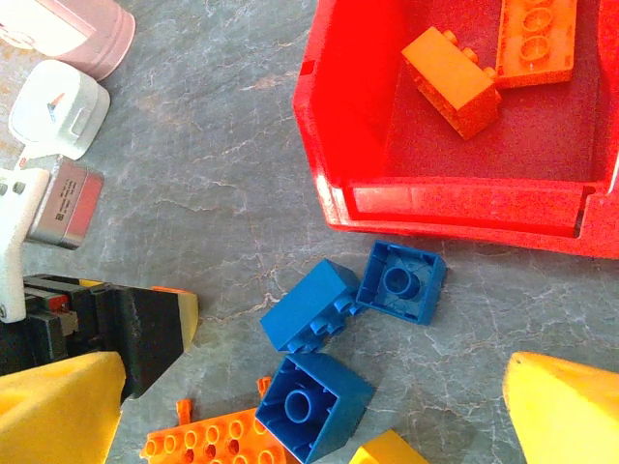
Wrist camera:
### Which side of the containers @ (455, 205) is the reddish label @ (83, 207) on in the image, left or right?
left

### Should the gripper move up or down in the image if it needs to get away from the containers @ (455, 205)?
down

